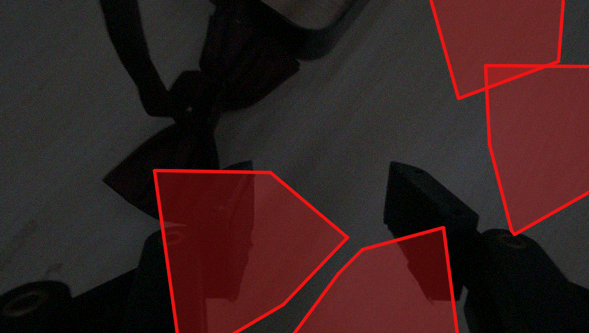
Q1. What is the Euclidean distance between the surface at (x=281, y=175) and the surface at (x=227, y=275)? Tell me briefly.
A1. I get 0.101 m.

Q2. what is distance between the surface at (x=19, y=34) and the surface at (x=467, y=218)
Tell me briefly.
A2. About 0.253 m.

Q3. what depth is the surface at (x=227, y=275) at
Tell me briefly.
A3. Close to 0.074 m.

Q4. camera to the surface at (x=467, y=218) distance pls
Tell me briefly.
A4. The depth is 0.069 m.

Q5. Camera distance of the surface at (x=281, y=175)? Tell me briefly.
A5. It's about 0.172 m away.

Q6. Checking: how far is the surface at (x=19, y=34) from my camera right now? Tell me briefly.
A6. 0.182 m or so.

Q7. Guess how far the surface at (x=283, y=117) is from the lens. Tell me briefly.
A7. I'd say 0.179 m.

